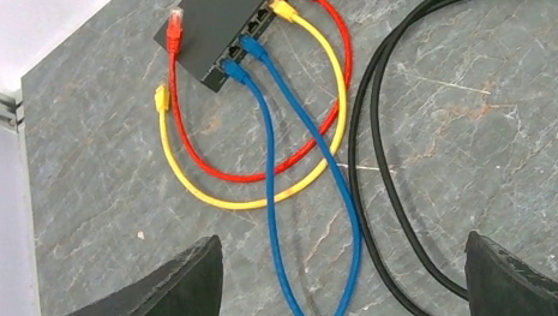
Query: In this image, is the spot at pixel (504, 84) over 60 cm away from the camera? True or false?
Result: false
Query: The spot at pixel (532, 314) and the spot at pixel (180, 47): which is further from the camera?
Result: The spot at pixel (180, 47), I'd say.
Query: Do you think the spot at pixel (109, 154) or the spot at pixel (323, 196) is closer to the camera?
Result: The spot at pixel (323, 196) is the nearer one.
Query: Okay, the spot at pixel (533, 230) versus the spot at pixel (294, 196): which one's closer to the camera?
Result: That would be the spot at pixel (533, 230).
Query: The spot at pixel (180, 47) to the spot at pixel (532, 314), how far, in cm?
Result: They're about 48.8 cm apart.
